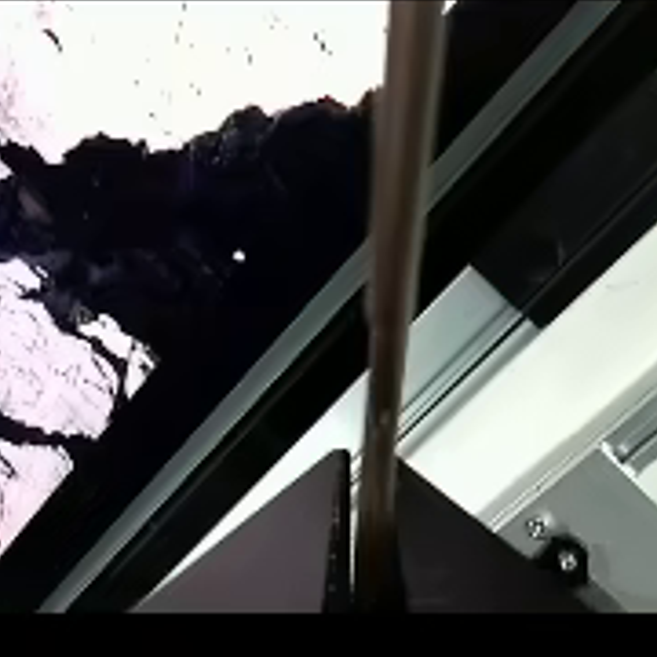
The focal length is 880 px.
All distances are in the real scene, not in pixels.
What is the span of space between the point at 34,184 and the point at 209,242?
0.094 metres

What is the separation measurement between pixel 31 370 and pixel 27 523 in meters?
0.097

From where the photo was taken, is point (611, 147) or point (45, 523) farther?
point (45, 523)

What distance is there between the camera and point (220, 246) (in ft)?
1.330

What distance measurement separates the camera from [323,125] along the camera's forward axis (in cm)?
37.2

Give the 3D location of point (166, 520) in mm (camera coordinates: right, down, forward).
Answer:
(-86, 101, 462)

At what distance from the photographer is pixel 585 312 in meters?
0.334

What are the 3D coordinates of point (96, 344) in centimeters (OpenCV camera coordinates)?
(-11.7, 0.8, 44.2)

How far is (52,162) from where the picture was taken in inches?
16.42

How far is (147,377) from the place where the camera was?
0.440 metres

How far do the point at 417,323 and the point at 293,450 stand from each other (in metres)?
0.089

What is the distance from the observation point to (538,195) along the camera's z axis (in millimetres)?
330

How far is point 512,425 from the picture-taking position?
1.164 feet

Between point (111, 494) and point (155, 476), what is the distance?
3.2 cm

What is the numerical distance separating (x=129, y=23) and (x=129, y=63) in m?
0.017

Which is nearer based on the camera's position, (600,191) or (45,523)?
(600,191)

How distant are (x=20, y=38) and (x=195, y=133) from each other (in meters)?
0.097

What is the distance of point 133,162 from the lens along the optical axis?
0.405m

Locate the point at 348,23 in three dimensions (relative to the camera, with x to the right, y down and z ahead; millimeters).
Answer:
(8, -125, 357)

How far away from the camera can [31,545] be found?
49.9cm
